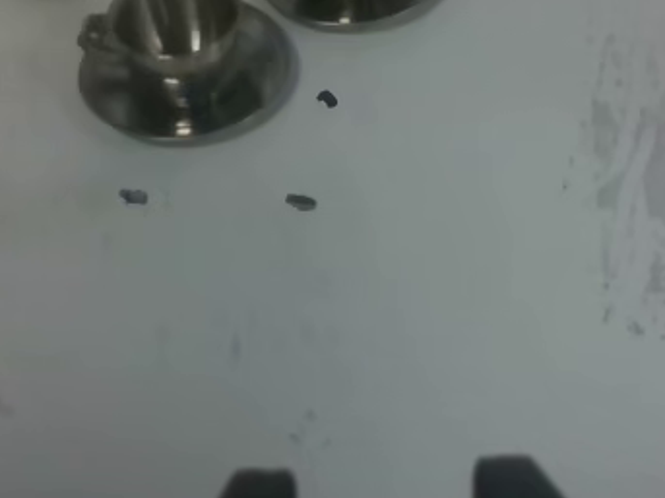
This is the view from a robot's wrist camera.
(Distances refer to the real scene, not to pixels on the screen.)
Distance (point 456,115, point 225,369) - 16 centimeters
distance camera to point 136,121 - 51 centimeters
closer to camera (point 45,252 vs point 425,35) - point 45,252
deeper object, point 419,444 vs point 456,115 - point 456,115
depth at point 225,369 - 43 centimeters
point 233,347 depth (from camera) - 44 centimeters
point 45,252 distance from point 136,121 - 7 centimeters
